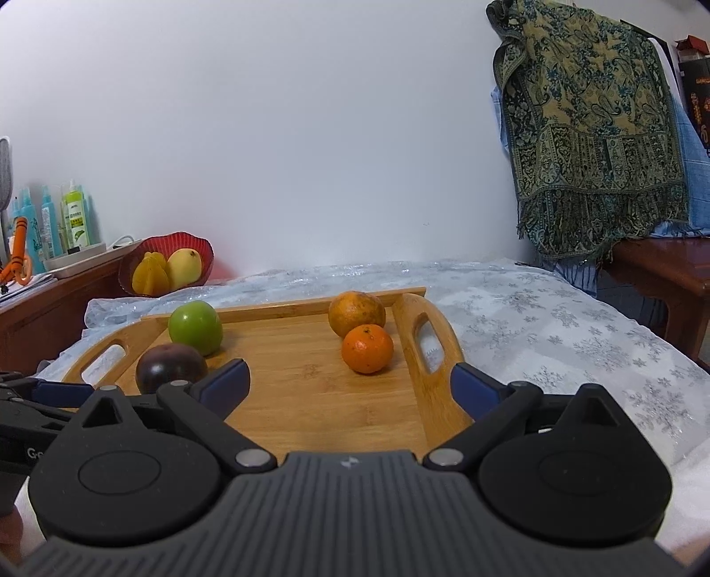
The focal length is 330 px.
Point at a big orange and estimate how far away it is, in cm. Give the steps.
Position in the image: (368, 347)
Opposite edges: (348, 365), (386, 332)
Size in pixels = √((386 - 348)² + (365 - 332)²) = 50 px
Real size ≈ 4.1 cm
Distance = focal length × real size / size in pixels = 330 × 4.1 / 50 = 27.1 cm
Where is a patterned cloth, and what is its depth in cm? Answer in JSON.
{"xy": [590, 123], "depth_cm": 54.9}
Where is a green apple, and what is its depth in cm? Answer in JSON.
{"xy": [195, 325], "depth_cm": 30.2}
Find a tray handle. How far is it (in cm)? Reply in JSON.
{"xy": [444, 419], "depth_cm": 18.6}
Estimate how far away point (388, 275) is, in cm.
56.7
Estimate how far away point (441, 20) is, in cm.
58.9
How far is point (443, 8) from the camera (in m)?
0.577
